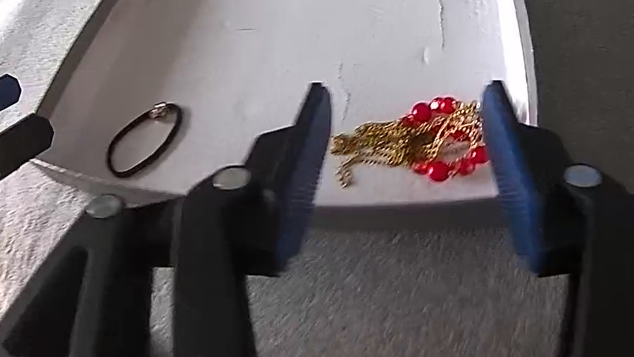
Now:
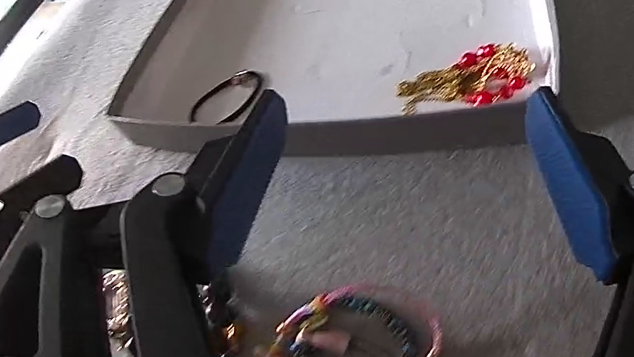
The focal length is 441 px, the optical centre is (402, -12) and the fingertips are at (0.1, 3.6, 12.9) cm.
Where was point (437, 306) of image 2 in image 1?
out of view
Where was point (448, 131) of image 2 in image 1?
[392, 207]
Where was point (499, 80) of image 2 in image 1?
[457, 144]
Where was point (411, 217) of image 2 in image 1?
[345, 311]
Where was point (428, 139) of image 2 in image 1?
[368, 215]
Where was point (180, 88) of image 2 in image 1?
[101, 115]
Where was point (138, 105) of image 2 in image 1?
[58, 132]
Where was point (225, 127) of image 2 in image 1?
[137, 175]
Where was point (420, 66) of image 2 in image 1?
[361, 115]
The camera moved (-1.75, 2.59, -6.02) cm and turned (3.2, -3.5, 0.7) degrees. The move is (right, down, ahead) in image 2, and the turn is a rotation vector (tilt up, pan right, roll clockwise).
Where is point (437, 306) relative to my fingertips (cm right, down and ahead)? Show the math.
Match in image 1: out of view, so can't triangulate
Depth ≈ 15.5 cm
Right of the camera ≈ 1.5 cm
Down from the camera ≈ 13.8 cm
From the fingertips = (right, down, depth) - fingertips = (1.5, 13.8, 15.5) - (0.1, 3.6, 12.9) = (1.4, 10.2, 2.6) cm
Between the fingers? no
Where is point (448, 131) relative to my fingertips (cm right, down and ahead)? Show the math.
Match in image 1: (392, 207)
Lens distortion: too large to triangulate
Depth ≈ 20.4 cm
Right of the camera ≈ 2.2 cm
Down from the camera ≈ 6.9 cm
From the fingertips = (right, down, depth) - fingertips = (2.2, 6.9, 20.4) - (0.1, 3.6, 12.9) = (2.1, 3.3, 7.5) cm
Between the fingers? no
